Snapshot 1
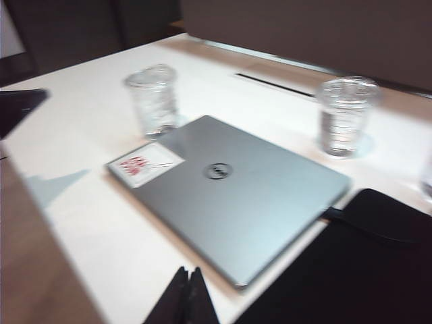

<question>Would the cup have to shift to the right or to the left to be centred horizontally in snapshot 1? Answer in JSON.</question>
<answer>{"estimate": "left"}</answer>
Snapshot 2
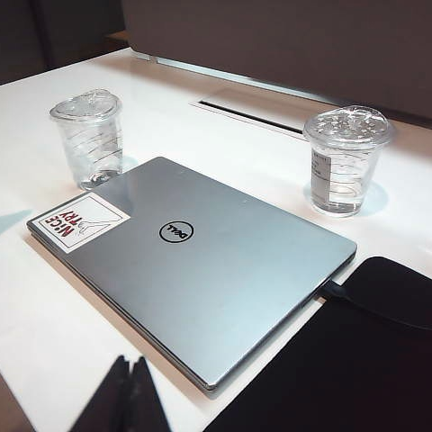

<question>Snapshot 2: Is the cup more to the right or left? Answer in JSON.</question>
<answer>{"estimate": "left"}</answer>
